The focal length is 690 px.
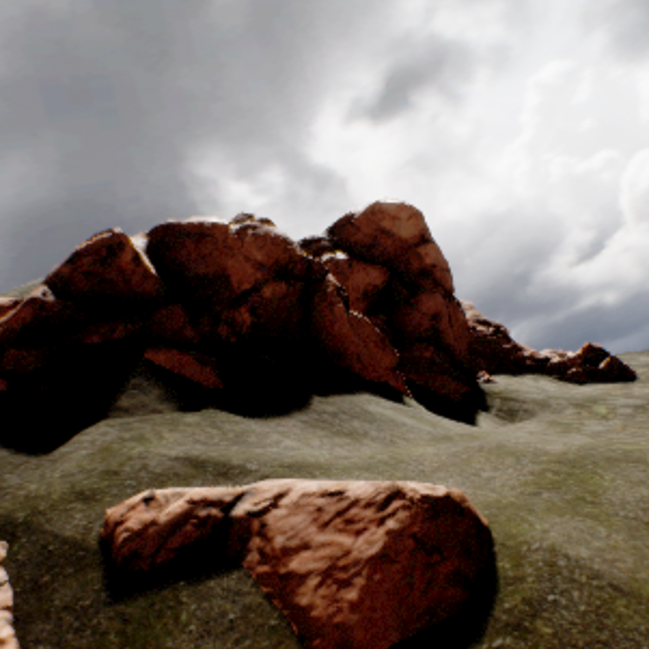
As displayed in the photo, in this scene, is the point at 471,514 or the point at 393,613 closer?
the point at 393,613

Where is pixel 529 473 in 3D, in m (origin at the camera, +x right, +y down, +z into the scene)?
(3.26, 2.39, 10.57)

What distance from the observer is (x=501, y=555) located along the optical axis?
7381 millimetres

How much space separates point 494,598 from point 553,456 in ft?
17.1

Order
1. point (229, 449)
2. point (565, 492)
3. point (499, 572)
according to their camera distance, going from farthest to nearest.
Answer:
point (229, 449), point (565, 492), point (499, 572)

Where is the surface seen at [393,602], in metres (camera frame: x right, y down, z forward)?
(0.71, 2.84, 6.66)

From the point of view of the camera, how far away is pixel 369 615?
21.6 feet

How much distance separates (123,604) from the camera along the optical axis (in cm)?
785

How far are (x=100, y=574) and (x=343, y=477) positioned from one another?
3712mm

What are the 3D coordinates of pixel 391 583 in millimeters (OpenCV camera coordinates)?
(697, 2684, 6797)

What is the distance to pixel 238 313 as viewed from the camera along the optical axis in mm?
17081

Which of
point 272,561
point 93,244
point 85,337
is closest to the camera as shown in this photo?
point 272,561

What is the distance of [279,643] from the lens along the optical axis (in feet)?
21.9

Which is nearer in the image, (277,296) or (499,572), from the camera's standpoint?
(499,572)

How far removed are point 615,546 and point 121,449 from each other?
26.1 feet

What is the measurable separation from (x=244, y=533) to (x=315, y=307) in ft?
35.8

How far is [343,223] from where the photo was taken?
95.1ft

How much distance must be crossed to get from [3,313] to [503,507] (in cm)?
1429

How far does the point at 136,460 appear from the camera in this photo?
1113 cm

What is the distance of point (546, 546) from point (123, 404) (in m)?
9.03

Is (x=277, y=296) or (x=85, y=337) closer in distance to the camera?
(x=85, y=337)

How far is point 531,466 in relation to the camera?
10884mm

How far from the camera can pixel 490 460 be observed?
1122cm
